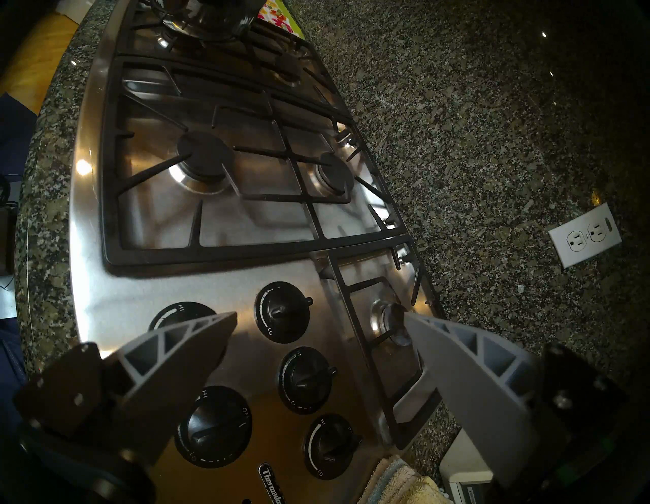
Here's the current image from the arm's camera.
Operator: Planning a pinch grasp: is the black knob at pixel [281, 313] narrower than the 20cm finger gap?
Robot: yes
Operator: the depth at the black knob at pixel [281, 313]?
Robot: 258mm
